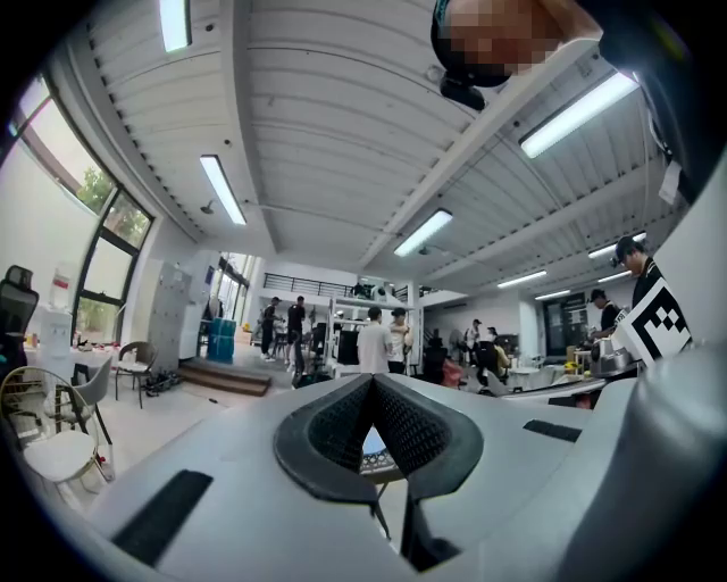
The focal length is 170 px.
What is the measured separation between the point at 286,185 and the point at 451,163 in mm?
1847

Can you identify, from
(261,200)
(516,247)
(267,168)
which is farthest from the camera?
(516,247)

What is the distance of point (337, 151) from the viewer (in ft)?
4.610

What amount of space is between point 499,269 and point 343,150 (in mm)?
4200

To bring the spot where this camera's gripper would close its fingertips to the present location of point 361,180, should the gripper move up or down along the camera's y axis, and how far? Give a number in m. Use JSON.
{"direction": "up", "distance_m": 1.303}

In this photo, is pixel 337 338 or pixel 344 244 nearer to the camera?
pixel 337 338

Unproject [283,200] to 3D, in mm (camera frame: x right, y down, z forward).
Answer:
(-1172, -1227, 2065)

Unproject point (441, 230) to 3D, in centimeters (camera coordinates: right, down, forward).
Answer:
(115.7, -95.8, 255.8)

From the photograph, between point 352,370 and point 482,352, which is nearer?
point 352,370

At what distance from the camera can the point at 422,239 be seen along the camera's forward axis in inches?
88.08

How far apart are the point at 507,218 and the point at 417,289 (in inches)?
101.80

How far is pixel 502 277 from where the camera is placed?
159.94 inches

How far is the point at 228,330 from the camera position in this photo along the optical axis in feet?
10.827

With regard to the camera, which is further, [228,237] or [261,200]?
[228,237]

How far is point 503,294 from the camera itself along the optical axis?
16.096 feet

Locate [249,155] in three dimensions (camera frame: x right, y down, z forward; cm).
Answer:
(-116.3, -131.3, 121.6)

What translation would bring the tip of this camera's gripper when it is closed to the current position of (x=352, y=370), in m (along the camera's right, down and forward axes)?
(-0.224, 1.012, 2.049)

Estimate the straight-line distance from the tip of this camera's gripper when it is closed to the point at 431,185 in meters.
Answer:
1.947

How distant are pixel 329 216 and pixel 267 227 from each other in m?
1.027

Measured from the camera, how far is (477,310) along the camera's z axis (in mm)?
5486

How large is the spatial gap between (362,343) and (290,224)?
221.5 cm

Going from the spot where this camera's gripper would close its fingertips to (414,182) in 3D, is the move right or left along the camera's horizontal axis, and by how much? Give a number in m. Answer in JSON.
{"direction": "right", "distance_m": 0.503}

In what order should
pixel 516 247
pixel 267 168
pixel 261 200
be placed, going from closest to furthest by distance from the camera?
pixel 267 168 < pixel 261 200 < pixel 516 247

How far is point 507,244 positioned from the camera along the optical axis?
2.459m

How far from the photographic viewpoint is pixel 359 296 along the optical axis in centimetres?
357.2

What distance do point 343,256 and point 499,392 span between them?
3584 mm

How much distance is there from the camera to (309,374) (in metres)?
2.373
